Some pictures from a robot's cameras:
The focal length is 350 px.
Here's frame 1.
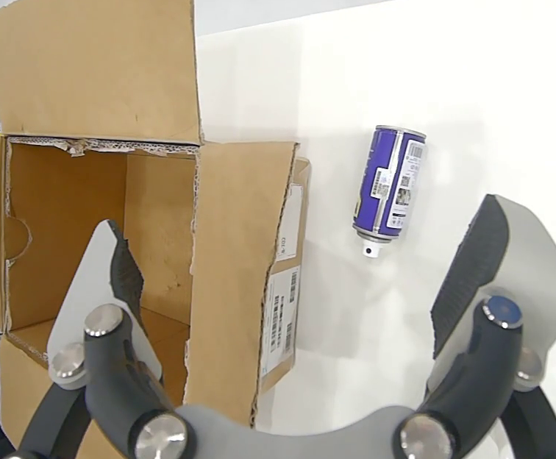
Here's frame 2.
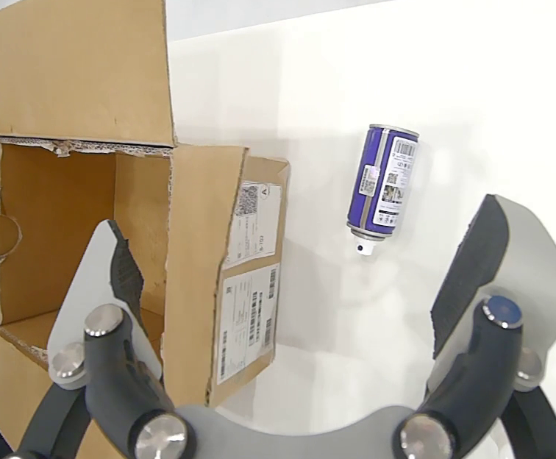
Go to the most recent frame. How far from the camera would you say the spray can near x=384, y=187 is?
Around 0.29 metres.

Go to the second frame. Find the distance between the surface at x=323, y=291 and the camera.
Its depth is about 0.38 metres.

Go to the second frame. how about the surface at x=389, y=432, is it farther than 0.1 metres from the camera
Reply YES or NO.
NO.

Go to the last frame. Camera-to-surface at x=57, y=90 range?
Looks like 0.33 metres.

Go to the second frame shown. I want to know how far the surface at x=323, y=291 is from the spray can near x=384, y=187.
Just about 0.14 metres.

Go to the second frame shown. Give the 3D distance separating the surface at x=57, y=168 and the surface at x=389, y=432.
I'd say 0.52 metres.

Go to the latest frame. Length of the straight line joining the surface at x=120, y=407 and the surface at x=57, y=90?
Straight line: 0.35 metres.

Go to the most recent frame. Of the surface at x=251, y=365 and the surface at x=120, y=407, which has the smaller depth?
The surface at x=120, y=407, by the look of it.

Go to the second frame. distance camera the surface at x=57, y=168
0.47 metres from the camera.

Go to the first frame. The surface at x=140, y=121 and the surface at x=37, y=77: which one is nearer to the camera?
I'd say the surface at x=140, y=121.

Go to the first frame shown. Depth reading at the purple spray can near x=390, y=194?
0.29 metres, roughly.

